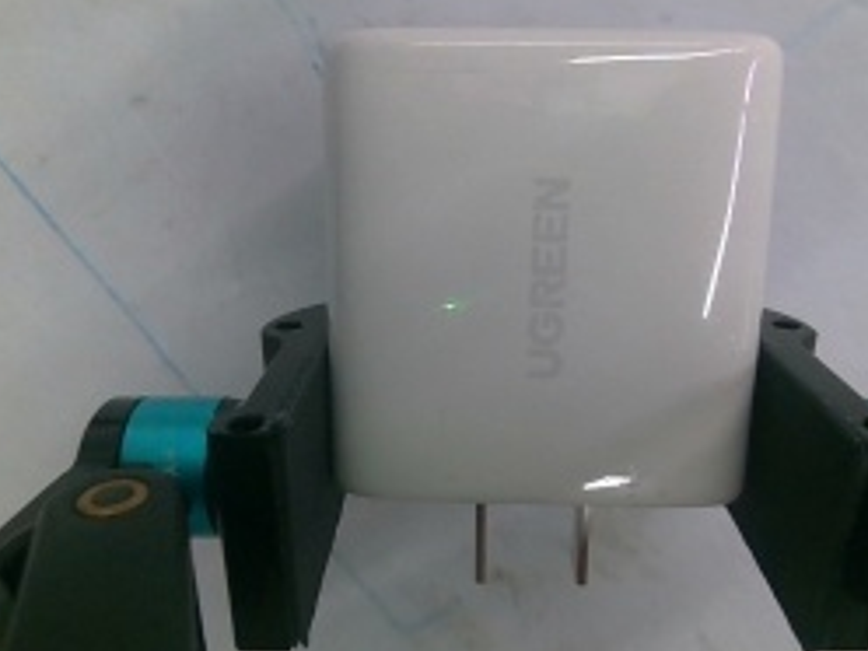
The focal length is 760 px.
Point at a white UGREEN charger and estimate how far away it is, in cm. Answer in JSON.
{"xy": [558, 362], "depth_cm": 8.7}
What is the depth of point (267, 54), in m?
0.116
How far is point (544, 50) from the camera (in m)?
0.079
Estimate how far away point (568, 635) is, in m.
0.141
